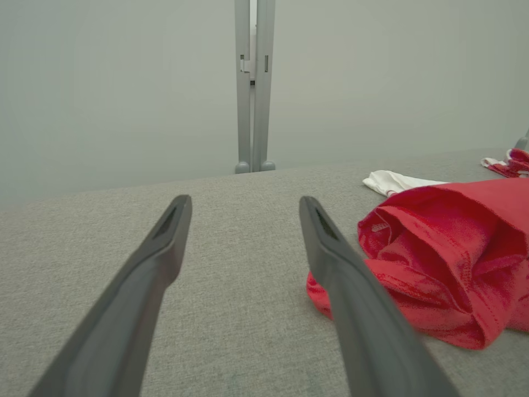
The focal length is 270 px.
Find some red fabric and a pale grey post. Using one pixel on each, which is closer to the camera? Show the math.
Red fabric: pixel (478, 265), depth ≈ 17.5 cm
Pale grey post: pixel (265, 59), depth ≈ 59.7 cm
Comparison: 17.5 < 59.7
Answer: red fabric
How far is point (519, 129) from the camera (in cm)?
84.0
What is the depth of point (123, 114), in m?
0.608
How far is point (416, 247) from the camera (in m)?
0.188
